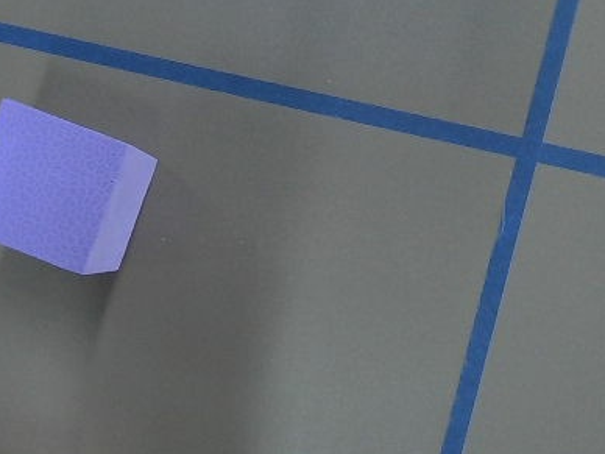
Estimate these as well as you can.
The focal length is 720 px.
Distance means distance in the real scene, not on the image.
spatial distance pixel (325, 233) to pixel (117, 30)	14.7 cm
camera depth of pixel (434, 248)	36.3 cm
pixel (152, 175) camera depth	36.1 cm
pixel (325, 233) depth	36.3 cm
measured distance pixel (152, 175) to pixel (273, 69)	8.1 cm
pixel (563, 63) depth	36.3 cm
depth to pixel (117, 30)	36.2 cm
dist pixel (134, 228) to pixel (563, 63)	22.6 cm
